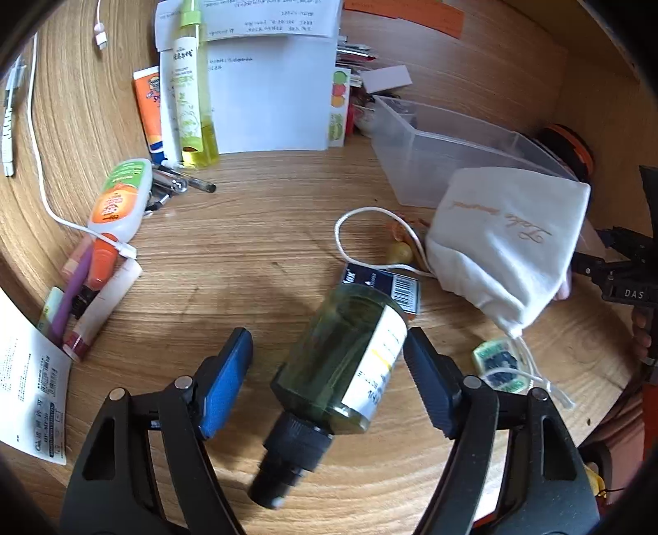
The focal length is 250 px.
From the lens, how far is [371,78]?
27.1cm

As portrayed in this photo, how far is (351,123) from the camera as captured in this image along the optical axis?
289 mm

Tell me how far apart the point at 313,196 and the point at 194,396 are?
0.185m

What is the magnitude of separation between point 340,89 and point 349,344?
286 millimetres

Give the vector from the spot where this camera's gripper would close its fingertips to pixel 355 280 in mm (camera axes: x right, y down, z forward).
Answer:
(15, -27, 14)

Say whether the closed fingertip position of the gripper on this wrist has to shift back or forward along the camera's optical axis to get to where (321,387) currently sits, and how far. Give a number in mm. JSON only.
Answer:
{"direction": "back", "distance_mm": 57}

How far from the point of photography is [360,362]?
3.14 inches

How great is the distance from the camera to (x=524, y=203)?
10.8cm

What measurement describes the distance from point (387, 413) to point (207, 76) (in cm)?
32.5

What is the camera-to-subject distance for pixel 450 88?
1.088ft

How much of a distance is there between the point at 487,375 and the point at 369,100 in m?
0.340

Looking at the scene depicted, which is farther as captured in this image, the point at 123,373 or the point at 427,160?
the point at 427,160

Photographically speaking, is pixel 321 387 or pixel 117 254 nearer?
pixel 321 387

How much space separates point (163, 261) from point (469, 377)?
190 millimetres

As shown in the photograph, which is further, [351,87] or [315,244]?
[351,87]

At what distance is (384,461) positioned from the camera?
8.5 cm

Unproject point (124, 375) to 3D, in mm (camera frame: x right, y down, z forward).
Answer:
(-112, 60, 95)

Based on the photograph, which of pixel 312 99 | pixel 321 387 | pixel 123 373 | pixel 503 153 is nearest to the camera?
pixel 321 387

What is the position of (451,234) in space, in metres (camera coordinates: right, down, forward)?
(0.076, -0.020, 0.142)

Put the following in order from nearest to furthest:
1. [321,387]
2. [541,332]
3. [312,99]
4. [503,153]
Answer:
[321,387] → [541,332] → [503,153] → [312,99]

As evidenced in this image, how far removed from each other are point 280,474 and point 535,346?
0.561ft

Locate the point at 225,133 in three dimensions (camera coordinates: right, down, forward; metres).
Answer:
(-0.125, -0.163, 0.258)

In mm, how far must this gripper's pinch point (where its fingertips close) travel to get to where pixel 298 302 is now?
25

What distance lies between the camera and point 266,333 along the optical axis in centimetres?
12.6

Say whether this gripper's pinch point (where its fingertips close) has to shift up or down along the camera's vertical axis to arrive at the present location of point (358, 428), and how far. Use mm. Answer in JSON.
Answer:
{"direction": "down", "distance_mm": 19}

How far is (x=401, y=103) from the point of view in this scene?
0.269 meters

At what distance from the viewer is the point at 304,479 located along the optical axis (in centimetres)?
7.9
